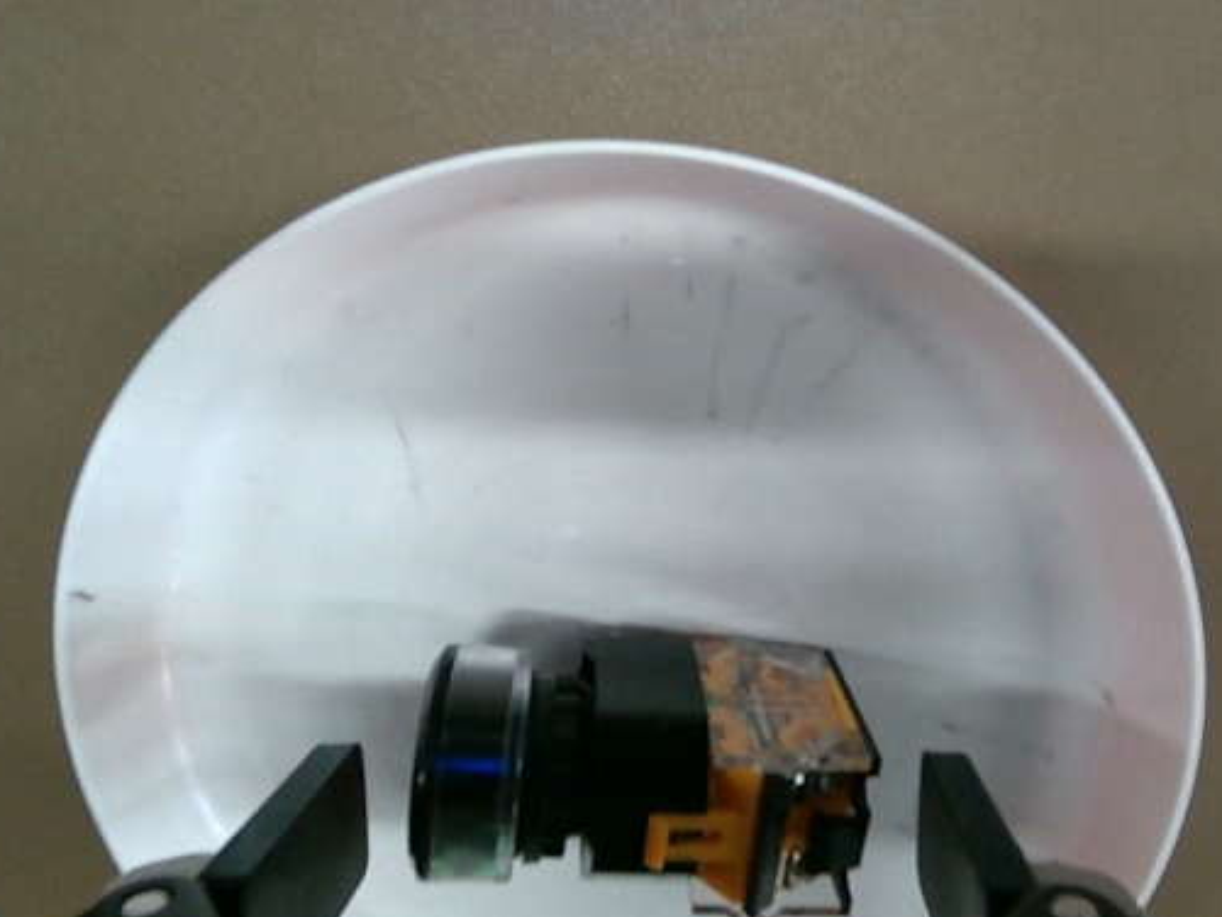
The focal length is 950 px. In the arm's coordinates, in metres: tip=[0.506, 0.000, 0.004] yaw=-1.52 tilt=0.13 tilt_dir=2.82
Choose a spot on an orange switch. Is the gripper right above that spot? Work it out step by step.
Orange switch: pixel (703, 840)
Going straight down, the gripper lands at: (651, 775)
Gap right in the image ≈ 0.010 m
Gap up in the image ≈ 0.005 m (measured in the arm's xy plane; from this camera angle, the point appears below the landing spot)
Image right, in the arm's axes = (cos(yaw), sin(yaw)) = (cos(-1.52), sin(-1.52)) = (0.051, -0.999)
Image up, in the arm's axes = (-sin(yaw), cos(yaw)) = (0.999, 0.051)
Move = gap right × image right + gap up × image up = 0.010 × (0.051, -0.999) + 0.005 × (0.999, 0.051) = (0.006, -0.010) m
Target = tip + move = (0.506, 0.000) + (0.006, -0.010) = (0.512, -0.010) m
Distance to move = √(0.006² + (-0.010)²) = 0.012 m
Lined up (within 0.02 m)? 0.012 < 0.02, so yes
